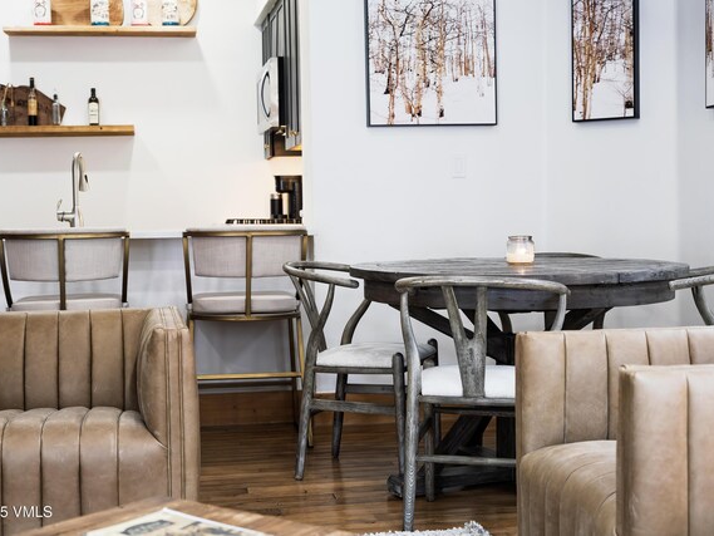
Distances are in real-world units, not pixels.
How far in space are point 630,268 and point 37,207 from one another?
4470 millimetres

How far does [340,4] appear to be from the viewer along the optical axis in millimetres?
4852

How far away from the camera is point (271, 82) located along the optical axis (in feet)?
19.4

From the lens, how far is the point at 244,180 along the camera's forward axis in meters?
7.06

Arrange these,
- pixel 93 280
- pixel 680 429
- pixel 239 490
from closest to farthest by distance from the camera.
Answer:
pixel 680 429, pixel 239 490, pixel 93 280

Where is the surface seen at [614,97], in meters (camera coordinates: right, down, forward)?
(1.14, -0.76, 4.72)

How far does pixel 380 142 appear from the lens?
4.92 metres

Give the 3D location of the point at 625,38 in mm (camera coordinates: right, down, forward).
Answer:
(1174, -1004, 4649)

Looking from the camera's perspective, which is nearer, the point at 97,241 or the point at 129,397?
the point at 129,397

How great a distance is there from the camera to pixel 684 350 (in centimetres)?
256

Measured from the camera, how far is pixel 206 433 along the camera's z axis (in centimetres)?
490

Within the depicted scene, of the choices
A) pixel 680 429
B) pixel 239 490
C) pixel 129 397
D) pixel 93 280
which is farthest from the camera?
pixel 93 280

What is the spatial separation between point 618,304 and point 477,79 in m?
1.85

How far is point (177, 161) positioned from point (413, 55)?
258cm

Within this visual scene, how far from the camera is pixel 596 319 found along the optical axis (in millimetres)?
4103

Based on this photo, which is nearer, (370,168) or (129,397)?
(129,397)

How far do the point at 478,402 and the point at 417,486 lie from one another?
0.57 m

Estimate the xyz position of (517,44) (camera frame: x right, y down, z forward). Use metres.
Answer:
(0.75, -1.05, 4.98)

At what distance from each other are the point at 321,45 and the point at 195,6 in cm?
235

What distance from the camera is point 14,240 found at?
4400 mm

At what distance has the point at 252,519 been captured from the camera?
1945mm

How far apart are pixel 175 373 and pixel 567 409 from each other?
3.43ft

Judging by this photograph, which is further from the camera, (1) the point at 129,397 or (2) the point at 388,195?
(2) the point at 388,195
